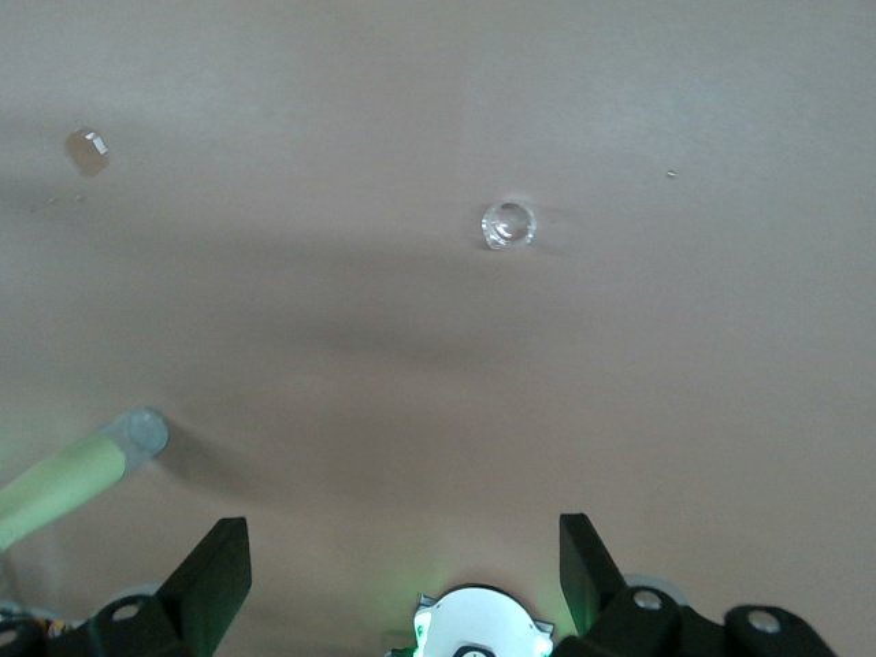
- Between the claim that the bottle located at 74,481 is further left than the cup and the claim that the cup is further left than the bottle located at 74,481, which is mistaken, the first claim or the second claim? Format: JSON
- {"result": "the second claim"}
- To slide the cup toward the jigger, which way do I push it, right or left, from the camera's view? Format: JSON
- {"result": "left"}
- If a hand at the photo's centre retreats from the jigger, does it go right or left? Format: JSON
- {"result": "right"}
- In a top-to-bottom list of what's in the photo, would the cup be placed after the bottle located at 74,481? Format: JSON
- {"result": "no"}
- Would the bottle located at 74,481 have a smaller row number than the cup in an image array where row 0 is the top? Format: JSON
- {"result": "no"}
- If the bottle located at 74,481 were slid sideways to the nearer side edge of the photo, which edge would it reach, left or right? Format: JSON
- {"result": "left"}
